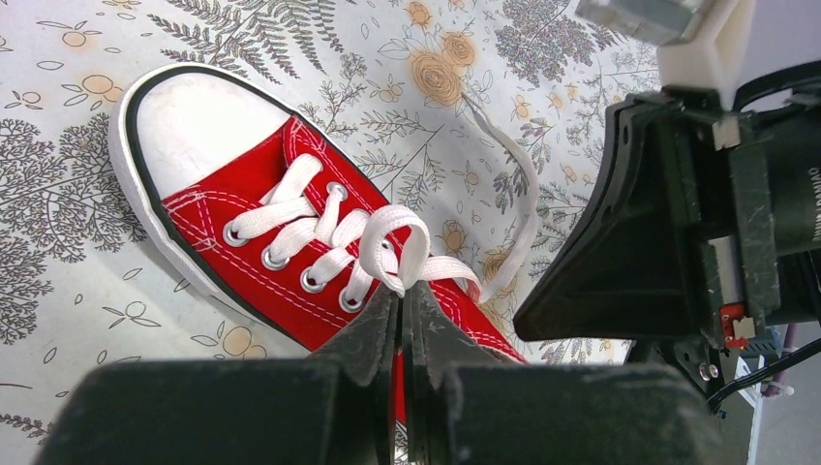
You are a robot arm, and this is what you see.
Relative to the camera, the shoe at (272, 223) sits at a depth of 15.4 cm.
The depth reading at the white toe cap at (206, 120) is 15.9 cm.
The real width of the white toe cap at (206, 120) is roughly 5.0 cm.
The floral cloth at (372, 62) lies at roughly 26.9 cm from the camera.
